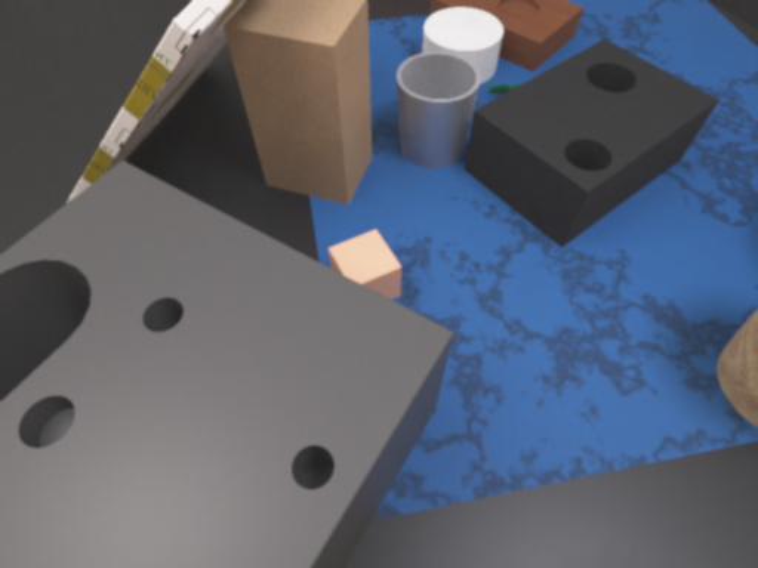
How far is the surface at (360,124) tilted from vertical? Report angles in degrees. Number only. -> 0
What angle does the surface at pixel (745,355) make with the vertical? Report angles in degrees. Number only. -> 6
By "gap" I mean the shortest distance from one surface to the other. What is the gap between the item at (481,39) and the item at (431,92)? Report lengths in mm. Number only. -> 45
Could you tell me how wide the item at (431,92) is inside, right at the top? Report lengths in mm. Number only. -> 44
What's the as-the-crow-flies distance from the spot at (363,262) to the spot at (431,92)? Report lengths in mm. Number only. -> 143
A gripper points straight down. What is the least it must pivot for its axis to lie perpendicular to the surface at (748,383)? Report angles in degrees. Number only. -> 83
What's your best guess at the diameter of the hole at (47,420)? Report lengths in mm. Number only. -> 17
